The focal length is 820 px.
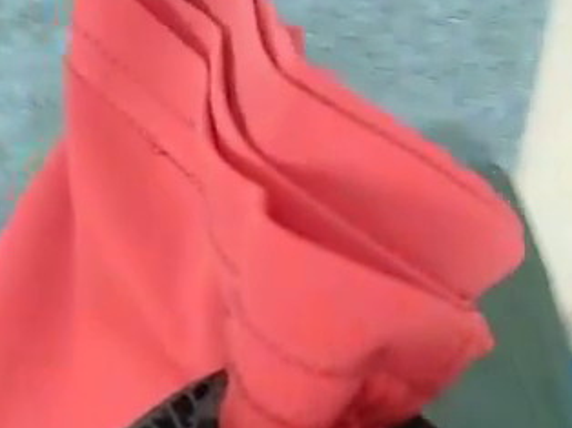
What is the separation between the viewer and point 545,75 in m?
0.233

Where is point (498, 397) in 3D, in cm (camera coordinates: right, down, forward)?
(5.6, 4.9, 21.4)

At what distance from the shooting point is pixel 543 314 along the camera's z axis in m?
0.216

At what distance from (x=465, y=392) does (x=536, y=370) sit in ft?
0.065

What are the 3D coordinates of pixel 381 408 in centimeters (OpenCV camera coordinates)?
(1.3, 2.7, 11.2)

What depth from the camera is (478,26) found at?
0.236 m

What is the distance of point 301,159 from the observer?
4.49 inches

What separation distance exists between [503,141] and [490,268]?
129mm

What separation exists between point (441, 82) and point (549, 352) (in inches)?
3.17

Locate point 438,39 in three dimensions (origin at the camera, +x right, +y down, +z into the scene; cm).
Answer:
(4.3, -4.9, 23.6)

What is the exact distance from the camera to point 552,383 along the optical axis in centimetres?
21.4

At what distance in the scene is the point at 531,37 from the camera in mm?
235

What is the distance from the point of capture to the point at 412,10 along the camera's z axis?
0.238 metres

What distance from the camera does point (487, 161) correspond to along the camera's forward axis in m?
0.230

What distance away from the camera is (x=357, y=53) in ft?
0.779
